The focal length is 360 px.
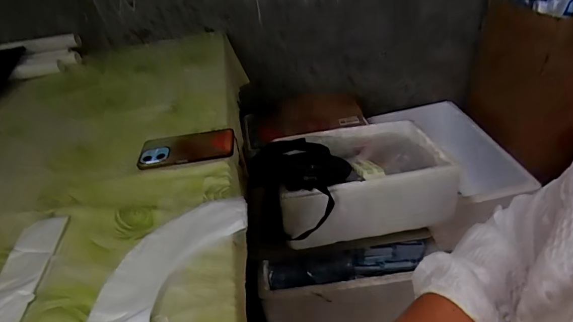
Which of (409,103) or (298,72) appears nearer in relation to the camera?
(298,72)

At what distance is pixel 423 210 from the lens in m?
0.842

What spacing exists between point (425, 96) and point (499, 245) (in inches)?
54.01

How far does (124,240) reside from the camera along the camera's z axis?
0.481 meters

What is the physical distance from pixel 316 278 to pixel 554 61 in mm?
957

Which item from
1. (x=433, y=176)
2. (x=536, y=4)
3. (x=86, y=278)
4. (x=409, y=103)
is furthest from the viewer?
(x=409, y=103)

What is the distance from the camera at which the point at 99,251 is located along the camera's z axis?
1.537ft

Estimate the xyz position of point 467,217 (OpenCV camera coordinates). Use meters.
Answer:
(0.530, 0.164, 1.045)

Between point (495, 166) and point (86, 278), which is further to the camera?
point (495, 166)

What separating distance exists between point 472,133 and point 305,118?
570mm

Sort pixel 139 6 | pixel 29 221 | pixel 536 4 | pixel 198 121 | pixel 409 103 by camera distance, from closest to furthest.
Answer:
pixel 29 221, pixel 198 121, pixel 139 6, pixel 536 4, pixel 409 103

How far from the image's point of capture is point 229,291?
0.407 metres

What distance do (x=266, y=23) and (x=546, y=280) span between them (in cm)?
95.8

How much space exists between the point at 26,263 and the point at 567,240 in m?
0.564

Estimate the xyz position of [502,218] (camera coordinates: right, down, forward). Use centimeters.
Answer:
(21.5, 5.7, 35.6)

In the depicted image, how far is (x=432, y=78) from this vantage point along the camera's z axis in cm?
154.8

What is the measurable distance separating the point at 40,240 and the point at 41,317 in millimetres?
123

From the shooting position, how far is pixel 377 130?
98.4cm

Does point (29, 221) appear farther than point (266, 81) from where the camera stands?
No

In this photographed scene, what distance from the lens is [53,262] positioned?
0.459m

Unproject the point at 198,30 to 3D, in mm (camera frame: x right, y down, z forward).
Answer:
(-243, -359, 982)

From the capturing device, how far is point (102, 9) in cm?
93.9

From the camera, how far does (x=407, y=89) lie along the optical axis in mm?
1521
